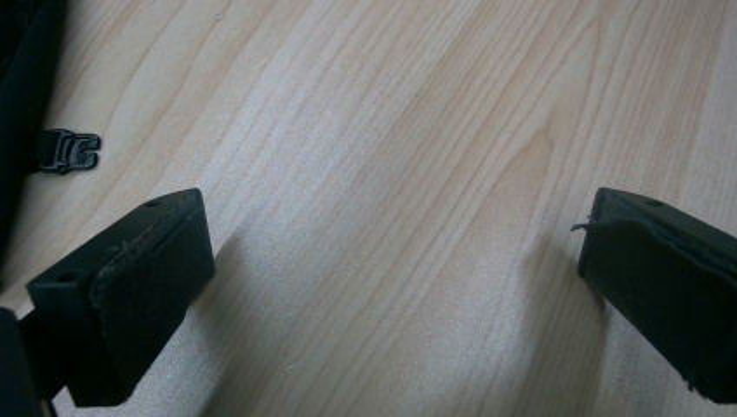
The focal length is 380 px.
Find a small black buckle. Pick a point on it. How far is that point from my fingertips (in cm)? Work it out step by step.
Where the fingertips would meet: pixel (402, 215), depth ≈ 11.2 cm
Small black buckle: pixel (66, 150), depth ≈ 10.6 cm
Forward = object depth − fingertip depth = 10.6 − 11.2 = -0.6 cm
Right of the fingertips ≈ -9.5 cm
Down from the fingertips ≈ -1.9 cm
Total distance = √(forward² + right² + down²) = √((-0.6)² + (-9.5)² + (-1.9)²) = 9.7 cm
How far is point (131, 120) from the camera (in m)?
0.113
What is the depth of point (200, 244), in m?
0.079
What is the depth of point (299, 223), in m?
0.100
